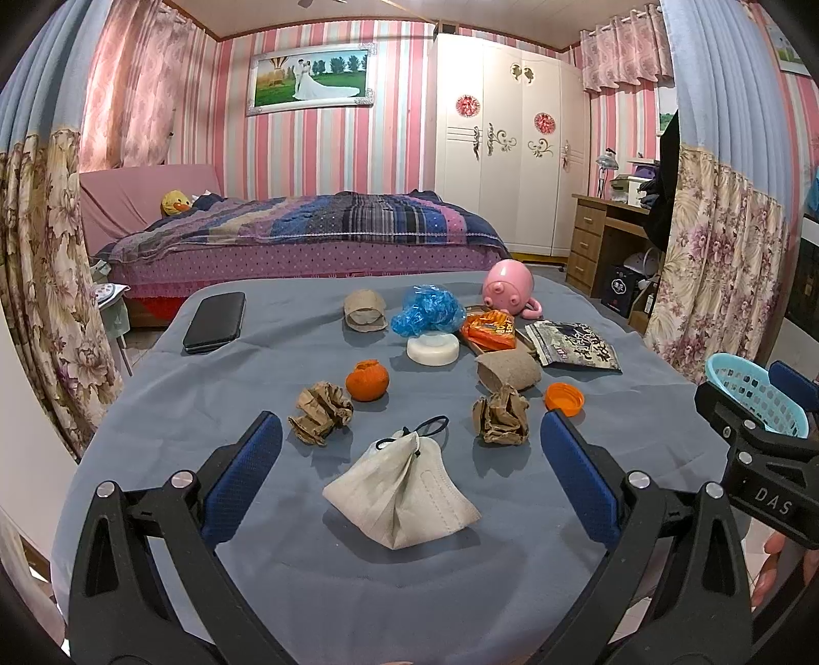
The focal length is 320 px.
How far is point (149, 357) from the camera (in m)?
0.313
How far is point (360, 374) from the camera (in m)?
0.283
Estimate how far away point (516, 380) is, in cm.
28.1
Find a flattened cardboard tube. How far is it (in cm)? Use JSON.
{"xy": [507, 369], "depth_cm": 28.8}
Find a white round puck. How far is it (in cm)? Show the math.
Pixel: (433, 350)
Opposite edges: (406, 347), (458, 351)
Size in the image = sqrt((458 - 406)**2 + (351 - 347)**2) = 52 px
Real size ~ 5.8 cm
Distance from the camera = focal length * real size / size in the image = 320 * 5.8 / 52 = 35.7 cm
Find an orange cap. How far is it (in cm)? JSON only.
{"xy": [563, 396], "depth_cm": 27.7}
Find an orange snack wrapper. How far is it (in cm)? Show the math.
Pixel: (489, 330)
Opposite edges: (461, 333), (514, 328)
Size in the image = sqrt((514 - 461)**2 + (333 - 328)**2) = 53 px
Real size ~ 6.5 cm
Distance from the camera = focal length * real size / size in the image = 320 * 6.5 / 53 = 39.2 cm
